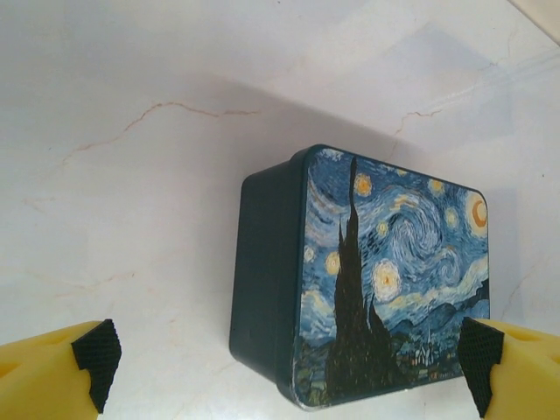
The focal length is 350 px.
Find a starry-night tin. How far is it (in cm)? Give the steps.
Pixel: (362, 258)
Edges: (353, 399), (372, 159)
Span in the image = √((372 - 353)² + (399 - 159)²) = 241 px
Actual span ≈ 12.6 cm
Distance = focal length × actual span / span in the image = 350 × 12.6 / 241 = 18.3 cm
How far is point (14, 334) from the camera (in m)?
0.160
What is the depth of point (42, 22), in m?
0.178
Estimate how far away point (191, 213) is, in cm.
21.2
